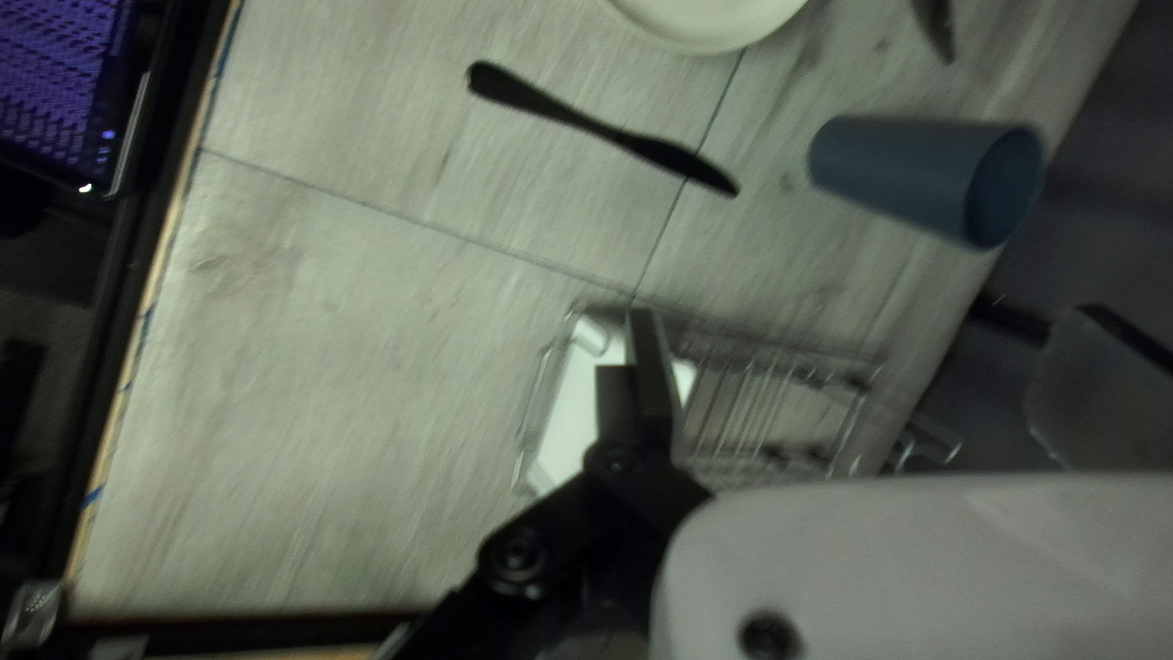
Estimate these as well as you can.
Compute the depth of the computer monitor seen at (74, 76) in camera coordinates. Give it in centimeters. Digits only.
30.8

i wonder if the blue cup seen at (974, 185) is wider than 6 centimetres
Yes.

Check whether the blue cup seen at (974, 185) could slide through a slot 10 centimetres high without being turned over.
No.

